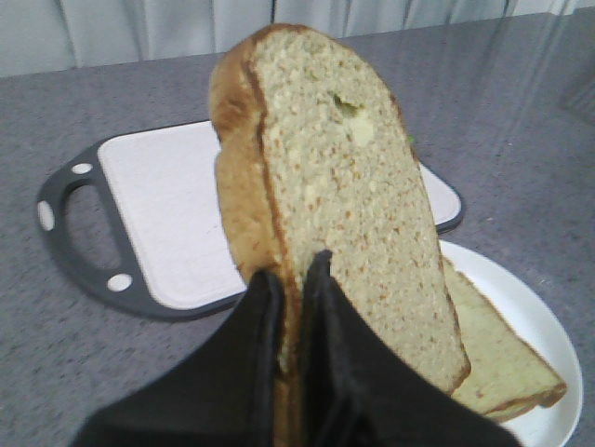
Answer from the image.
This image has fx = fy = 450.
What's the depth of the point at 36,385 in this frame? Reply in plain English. Seen from the camera, the point at 36,385 lies at a depth of 27.7 cm.
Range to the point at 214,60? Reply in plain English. In camera coordinates, the point at 214,60 has a depth of 64.8 cm.
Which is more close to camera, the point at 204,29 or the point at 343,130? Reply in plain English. Measured from the camera, the closer of the point at 204,29 and the point at 343,130 is the point at 343,130.
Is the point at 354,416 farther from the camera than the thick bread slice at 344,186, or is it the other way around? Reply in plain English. Between the point at 354,416 and the thick bread slice at 344,186, the one lying at greater depth is the thick bread slice at 344,186.
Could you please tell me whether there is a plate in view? Yes, there is.
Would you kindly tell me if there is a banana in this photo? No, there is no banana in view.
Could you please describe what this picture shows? A dark gripper holds a slice of bread upright above a speckled grey countertop, with a white cutting board with dark edges behind it and another piece of bread on a white plate to the right.
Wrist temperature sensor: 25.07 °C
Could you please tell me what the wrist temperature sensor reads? The wrist temperature sensor reads 25.07 °C.
